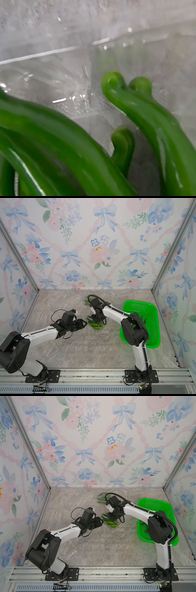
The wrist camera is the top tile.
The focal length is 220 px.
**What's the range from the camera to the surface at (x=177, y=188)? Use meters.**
about 0.078 m

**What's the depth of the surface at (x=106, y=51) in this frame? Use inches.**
about 4.9 in

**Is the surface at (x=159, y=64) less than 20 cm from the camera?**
yes

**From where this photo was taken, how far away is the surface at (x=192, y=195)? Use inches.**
about 2.9 in

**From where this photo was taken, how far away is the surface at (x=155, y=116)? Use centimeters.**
about 9.2 cm

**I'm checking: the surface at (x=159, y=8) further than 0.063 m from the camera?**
yes

